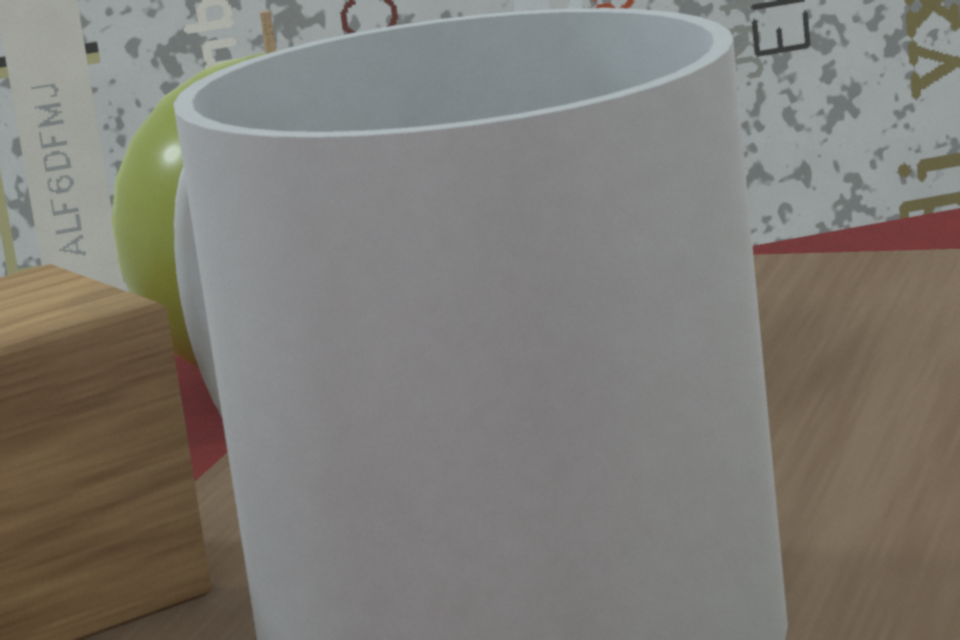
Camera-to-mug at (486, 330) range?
39.2 cm

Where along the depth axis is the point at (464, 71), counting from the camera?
47.0 cm

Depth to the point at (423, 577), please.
40.5 cm

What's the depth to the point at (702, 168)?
40.4 cm

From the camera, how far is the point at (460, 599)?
40.5 cm

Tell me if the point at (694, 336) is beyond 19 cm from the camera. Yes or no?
yes

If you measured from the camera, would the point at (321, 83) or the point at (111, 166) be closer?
the point at (321, 83)

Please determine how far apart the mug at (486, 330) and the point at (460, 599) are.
4.4 cm

